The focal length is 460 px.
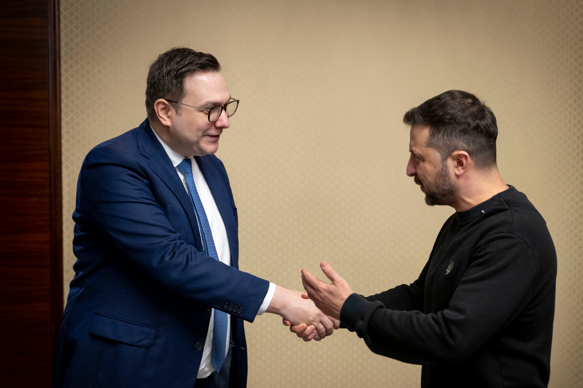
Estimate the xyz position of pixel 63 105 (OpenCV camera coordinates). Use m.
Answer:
(-1.33, -0.52, 2.67)

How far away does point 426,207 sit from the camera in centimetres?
296

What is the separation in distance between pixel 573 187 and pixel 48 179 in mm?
3274

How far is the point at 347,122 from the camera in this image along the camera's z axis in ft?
9.38

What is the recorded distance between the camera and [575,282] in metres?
3.06

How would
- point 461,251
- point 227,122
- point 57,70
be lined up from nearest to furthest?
point 461,251 → point 227,122 → point 57,70

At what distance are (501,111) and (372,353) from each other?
1768mm

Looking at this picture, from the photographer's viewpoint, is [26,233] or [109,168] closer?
[109,168]

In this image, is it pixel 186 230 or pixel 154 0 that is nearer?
pixel 186 230

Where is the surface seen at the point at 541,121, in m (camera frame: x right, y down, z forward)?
(1.62, -0.47, 2.98)

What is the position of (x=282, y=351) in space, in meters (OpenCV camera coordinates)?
(-0.06, 1.00, 2.90)

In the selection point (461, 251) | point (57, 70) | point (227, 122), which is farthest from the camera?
point (57, 70)

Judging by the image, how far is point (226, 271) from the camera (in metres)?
1.49

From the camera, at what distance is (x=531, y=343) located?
125 centimetres

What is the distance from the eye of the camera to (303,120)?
2828 mm

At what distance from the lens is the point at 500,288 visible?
3.82 ft

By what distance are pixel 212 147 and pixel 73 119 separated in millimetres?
1429

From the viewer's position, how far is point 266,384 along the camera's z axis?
9.52 feet

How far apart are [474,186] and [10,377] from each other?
2735 mm

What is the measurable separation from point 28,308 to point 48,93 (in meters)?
1.24

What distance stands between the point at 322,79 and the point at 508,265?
1.91m

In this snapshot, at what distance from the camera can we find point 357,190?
2898 millimetres

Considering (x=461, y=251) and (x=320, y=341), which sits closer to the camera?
(x=461, y=251)
